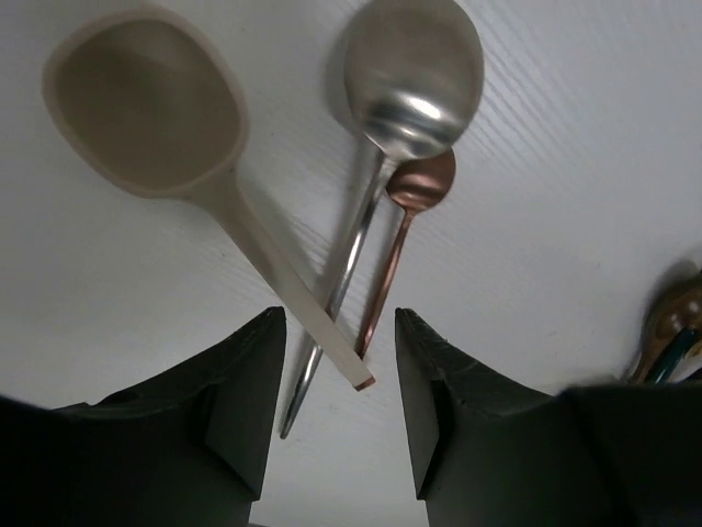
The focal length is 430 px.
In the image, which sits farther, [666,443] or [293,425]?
[293,425]

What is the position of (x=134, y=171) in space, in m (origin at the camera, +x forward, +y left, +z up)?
(0.129, 0.067, 0.030)

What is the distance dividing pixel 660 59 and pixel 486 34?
0.075 m

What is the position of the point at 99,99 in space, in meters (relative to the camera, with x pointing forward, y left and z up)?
(0.118, 0.071, 0.047)

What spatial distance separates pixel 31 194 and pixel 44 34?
50mm

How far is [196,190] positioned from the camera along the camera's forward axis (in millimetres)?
141

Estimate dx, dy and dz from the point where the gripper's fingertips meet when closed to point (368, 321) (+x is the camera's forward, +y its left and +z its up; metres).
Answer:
(0.050, -0.012, -0.008)

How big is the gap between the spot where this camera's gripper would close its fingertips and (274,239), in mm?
42

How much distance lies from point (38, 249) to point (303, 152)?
0.100 m

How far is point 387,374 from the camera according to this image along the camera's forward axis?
8.89 inches

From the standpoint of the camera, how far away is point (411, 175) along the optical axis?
160mm

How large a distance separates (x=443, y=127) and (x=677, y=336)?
21.1cm

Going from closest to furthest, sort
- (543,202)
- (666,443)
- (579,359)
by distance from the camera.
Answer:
(666,443) → (543,202) → (579,359)

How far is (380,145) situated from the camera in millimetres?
142

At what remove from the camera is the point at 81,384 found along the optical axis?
18.5 cm

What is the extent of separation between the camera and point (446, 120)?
13.9cm

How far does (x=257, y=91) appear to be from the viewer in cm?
13.9

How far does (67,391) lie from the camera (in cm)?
18.6

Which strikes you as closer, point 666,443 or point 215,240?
point 666,443

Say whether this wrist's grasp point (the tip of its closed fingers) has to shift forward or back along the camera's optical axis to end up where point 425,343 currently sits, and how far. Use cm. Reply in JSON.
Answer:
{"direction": "back", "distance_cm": 4.4}

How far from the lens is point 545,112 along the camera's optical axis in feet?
0.541

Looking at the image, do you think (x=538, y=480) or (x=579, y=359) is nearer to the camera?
(x=538, y=480)

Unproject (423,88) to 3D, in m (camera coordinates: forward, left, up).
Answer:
(0.133, -0.022, 0.056)

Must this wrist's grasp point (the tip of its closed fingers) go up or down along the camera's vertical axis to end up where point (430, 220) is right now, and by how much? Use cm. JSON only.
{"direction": "up", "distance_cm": 3.7}

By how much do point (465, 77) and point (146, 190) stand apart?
0.107m

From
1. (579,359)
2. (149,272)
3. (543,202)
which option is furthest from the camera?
(579,359)

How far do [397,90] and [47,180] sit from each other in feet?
0.384
